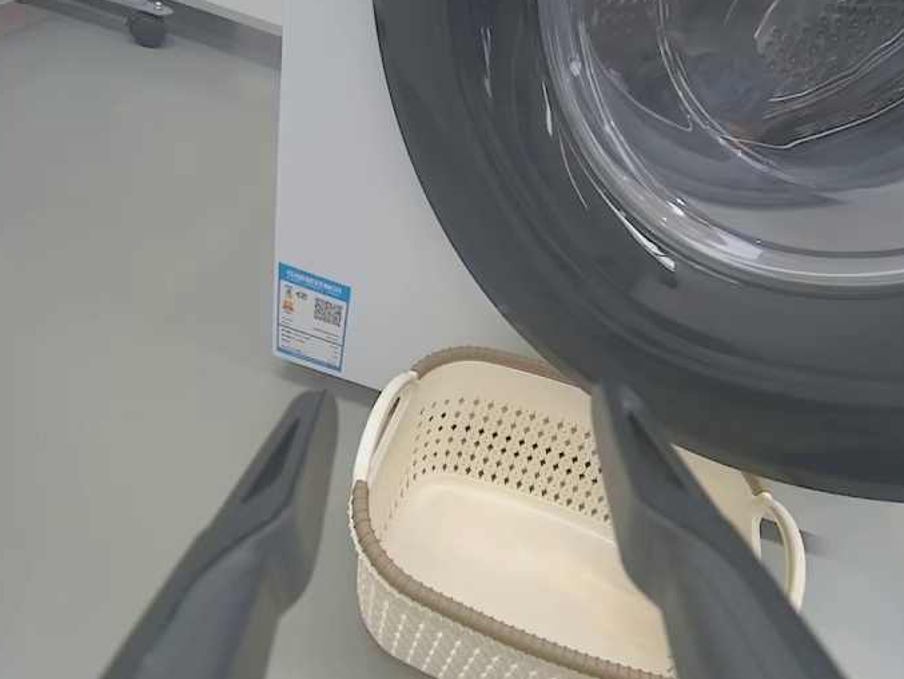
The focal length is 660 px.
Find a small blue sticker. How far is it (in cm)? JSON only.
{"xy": [311, 318], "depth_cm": 53.2}
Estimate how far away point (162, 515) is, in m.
0.468
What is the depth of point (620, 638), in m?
0.473
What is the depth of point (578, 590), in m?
0.493
